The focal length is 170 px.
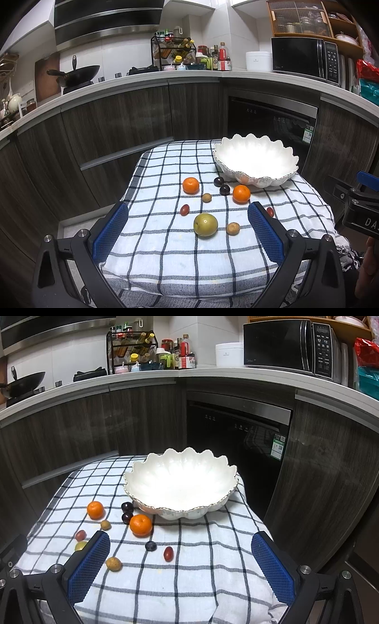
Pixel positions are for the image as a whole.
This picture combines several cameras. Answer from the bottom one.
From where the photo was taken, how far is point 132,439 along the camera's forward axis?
87.0 centimetres

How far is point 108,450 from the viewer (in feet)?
2.674

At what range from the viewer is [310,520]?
460 millimetres

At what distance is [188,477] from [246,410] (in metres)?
0.337

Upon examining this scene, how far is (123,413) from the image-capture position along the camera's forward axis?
779 mm

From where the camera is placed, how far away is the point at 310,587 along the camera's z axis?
48mm

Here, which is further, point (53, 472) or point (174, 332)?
point (174, 332)

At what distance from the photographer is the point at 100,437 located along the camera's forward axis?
0.760 meters

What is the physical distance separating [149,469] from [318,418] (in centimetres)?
52.0

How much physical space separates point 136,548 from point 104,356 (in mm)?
1334

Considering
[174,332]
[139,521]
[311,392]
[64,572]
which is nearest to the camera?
[64,572]

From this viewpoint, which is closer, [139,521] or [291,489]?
[139,521]

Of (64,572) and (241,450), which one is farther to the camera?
(241,450)

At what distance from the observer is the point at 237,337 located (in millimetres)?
984

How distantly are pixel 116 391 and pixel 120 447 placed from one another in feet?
0.962

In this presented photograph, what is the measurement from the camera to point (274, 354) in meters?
0.544

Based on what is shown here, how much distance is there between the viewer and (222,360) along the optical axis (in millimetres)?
867

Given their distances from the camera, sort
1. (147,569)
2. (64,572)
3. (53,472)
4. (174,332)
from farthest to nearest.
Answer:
1. (174,332)
2. (53,472)
3. (147,569)
4. (64,572)

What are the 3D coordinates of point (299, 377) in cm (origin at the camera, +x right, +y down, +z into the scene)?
(29.8, -25.3, 34.8)

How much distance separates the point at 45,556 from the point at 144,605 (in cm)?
24.7

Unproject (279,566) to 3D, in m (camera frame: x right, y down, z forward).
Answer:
(0.046, 0.048, 0.069)

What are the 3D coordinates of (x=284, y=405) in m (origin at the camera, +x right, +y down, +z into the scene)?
(0.298, -0.204, 0.458)

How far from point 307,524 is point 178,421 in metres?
0.829
